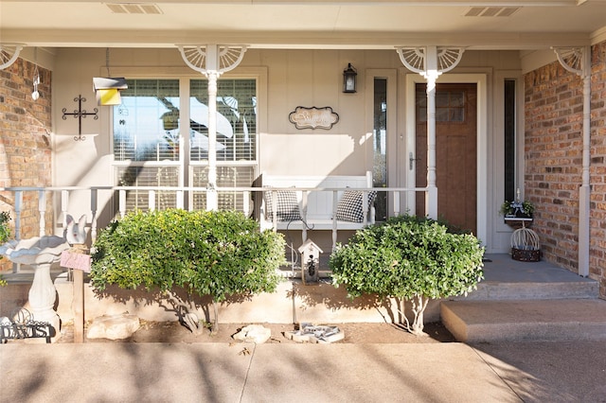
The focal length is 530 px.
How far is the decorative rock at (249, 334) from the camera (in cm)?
444.5
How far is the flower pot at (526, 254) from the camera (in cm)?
589.5
